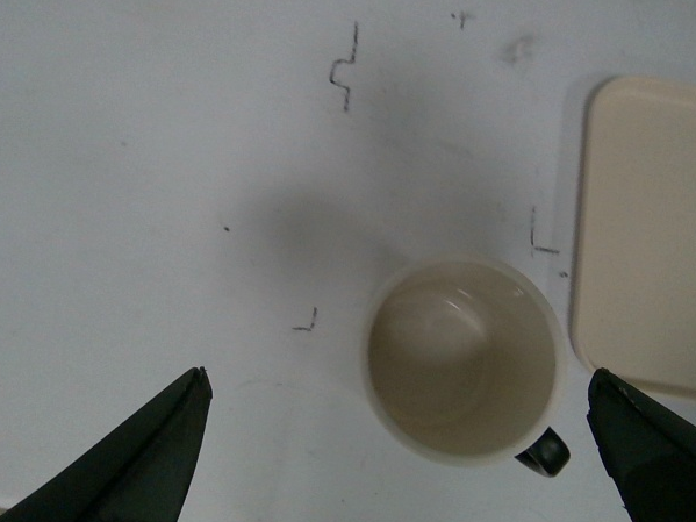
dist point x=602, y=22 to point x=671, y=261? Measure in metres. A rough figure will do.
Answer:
They're about 0.18 m apart.
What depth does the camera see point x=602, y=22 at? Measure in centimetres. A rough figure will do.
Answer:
35 cm, roughly.
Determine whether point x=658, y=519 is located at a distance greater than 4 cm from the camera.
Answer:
Yes
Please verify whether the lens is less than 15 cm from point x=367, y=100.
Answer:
No
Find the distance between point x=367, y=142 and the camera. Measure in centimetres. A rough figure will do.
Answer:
It's 32 cm away.
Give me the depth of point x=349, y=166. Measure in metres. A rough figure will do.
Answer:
It's roughly 0.31 m from the lens.
